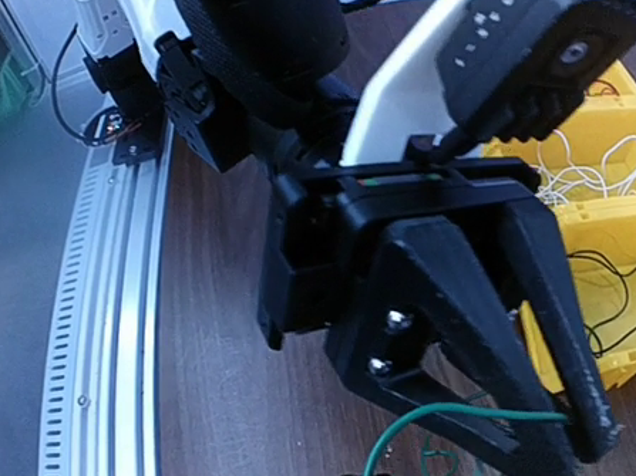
From the camera, how far is the spot at pixel column 329, row 388? Answer: 36cm
Now determine: the spot at pixel column 145, row 138 or the spot at pixel column 110, row 453, which is farther from the camera? Answer: The spot at pixel column 145, row 138
Pick the nearer of the spot at pixel column 137, row 300 and the spot at pixel column 123, row 412. Answer: The spot at pixel column 123, row 412
camera to the spot at pixel column 191, row 247 distance pls Answer: 47cm
What depth would a depth sensor at the camera report for the spot at pixel column 450, row 216? Answer: 13cm
From the spot at pixel column 145, row 138, how far is the spot at pixel column 137, row 300? Answer: 23cm
